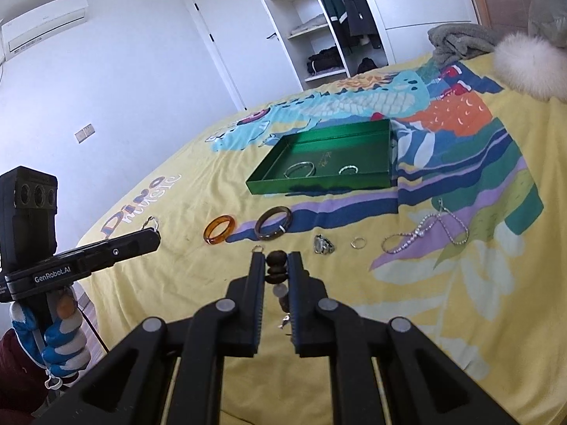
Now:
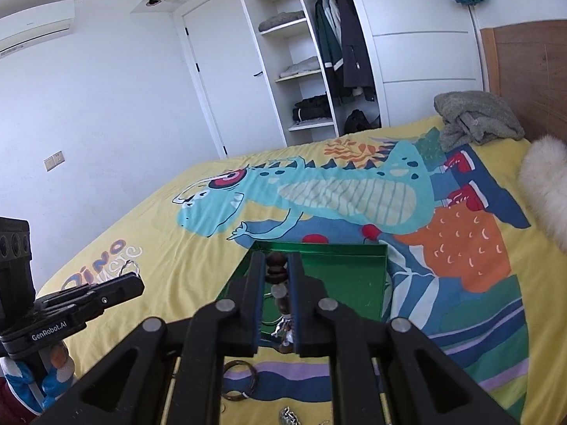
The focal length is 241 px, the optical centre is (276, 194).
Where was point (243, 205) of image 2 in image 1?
[270, 126]
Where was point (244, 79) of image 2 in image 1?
[258, 43]
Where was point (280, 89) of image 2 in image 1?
[293, 46]
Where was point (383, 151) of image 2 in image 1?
[388, 78]
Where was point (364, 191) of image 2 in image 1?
[371, 100]
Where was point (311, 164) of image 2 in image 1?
[326, 93]
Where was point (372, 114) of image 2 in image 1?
[381, 61]
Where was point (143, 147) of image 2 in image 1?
[168, 113]
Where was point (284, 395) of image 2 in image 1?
[316, 224]
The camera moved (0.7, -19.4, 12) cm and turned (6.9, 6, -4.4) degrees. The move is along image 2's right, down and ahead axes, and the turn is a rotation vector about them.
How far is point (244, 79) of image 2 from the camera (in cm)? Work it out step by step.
Match in image 1: (258, 43)
Lens distortion: too large to triangulate
Depth ≈ 217.8 cm
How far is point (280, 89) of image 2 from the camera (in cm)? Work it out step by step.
Match in image 1: (293, 46)
Lens distortion: too large to triangulate
Depth ≈ 166.6 cm
